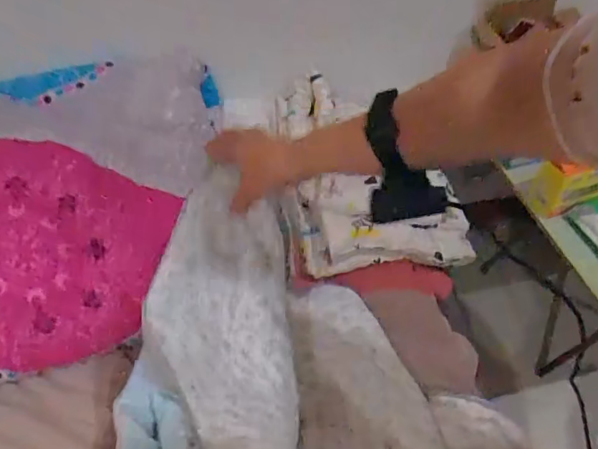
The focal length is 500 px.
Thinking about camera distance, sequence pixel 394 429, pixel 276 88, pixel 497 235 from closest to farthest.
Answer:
pixel 394 429, pixel 276 88, pixel 497 235

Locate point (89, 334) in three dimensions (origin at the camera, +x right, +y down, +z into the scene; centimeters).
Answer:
(-32.6, 17.1, 80.6)

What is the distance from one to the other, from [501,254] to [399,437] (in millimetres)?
753

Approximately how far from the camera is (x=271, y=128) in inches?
43.08

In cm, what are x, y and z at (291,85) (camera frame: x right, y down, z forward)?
(-1.5, -28.5, 103.1)

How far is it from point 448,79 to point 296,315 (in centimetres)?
49.9

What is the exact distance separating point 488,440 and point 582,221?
435 mm

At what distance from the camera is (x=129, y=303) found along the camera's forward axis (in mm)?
809

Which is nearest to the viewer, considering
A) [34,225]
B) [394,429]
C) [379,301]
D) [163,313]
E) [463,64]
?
[463,64]

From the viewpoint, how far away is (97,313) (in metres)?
0.796

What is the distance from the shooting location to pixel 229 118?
1.060 meters

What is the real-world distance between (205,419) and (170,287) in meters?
0.152

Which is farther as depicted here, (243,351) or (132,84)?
(132,84)

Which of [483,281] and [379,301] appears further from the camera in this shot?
[483,281]

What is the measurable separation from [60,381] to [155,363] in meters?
0.374

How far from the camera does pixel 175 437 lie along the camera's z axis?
1.516 feet

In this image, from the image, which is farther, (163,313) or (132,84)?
(132,84)

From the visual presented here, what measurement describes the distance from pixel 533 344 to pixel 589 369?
152 millimetres

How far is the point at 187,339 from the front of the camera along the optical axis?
0.588 m

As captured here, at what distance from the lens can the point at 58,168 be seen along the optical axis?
82.4cm

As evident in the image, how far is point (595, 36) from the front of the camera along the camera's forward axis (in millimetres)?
293

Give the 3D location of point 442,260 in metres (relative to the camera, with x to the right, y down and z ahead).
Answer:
(0.284, 0.070, 0.971)

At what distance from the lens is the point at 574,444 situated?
3.800 ft
